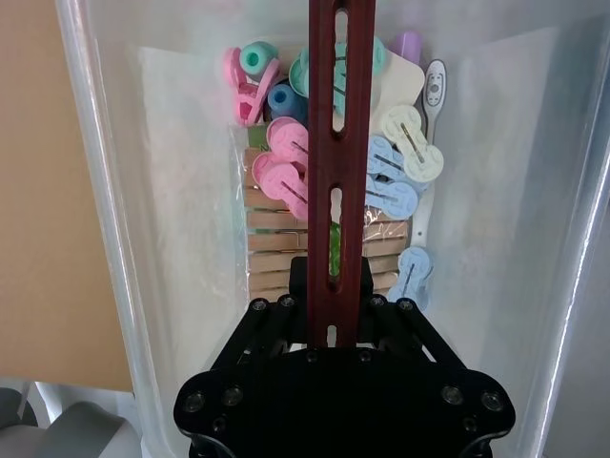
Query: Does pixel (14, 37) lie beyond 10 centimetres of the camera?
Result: Yes.
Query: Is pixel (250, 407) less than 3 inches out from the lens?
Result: No.
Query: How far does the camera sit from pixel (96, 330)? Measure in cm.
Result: 44.7 centimetres.
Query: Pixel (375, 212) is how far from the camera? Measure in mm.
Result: 269 millimetres.
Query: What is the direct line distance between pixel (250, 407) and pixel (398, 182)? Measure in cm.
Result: 18.0 centimetres.
